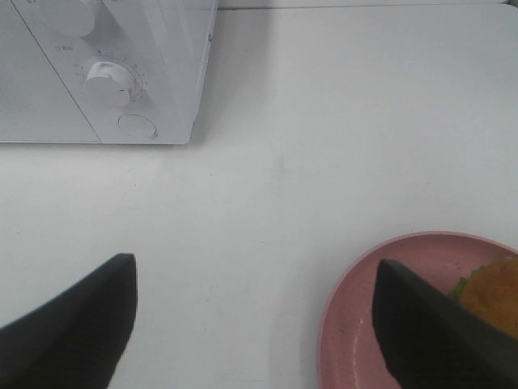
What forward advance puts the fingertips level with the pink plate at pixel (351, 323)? About 15.8 centimeters.
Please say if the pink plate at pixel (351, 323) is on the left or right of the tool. Right.
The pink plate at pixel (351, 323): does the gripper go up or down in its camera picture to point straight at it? Down.
